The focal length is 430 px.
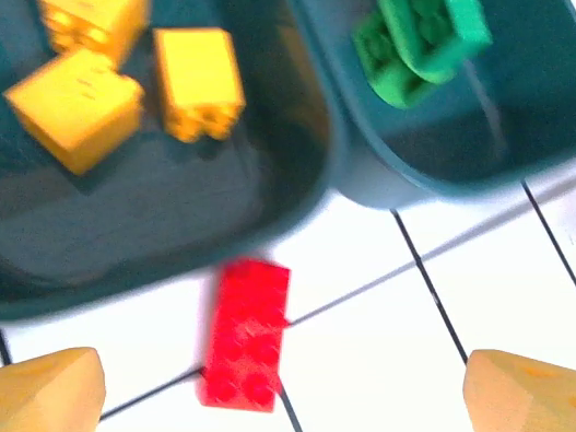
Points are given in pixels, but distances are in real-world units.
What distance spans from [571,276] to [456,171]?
10.1cm

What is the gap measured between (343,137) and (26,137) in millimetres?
142

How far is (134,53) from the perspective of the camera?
219mm

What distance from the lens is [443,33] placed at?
21.2 cm

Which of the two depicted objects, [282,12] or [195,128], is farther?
[195,128]

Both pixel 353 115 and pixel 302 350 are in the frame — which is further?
pixel 302 350

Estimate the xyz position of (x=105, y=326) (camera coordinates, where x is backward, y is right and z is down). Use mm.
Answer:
(-185, -79, 48)

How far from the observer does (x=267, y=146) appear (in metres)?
0.223

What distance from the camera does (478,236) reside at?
0.850ft

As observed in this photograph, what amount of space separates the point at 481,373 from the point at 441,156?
193 millimetres

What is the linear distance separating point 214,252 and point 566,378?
0.329 ft

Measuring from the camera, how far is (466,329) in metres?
0.240

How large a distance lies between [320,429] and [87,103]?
0.178 meters

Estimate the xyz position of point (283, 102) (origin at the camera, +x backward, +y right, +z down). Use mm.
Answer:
(-203, -2, -53)

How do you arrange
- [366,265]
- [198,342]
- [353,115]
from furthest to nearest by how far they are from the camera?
[366,265] → [198,342] → [353,115]

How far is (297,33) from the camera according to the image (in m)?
0.178

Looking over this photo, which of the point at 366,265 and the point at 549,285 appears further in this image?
the point at 549,285

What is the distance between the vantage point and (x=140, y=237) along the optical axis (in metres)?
0.199

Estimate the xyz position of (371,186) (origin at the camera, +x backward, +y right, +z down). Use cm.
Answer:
(-20.2, 3.8, -1.4)

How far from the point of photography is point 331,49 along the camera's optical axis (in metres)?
0.173

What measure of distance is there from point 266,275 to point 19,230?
108mm

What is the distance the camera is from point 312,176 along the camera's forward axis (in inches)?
6.84

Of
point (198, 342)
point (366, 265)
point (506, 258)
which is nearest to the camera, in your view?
point (198, 342)
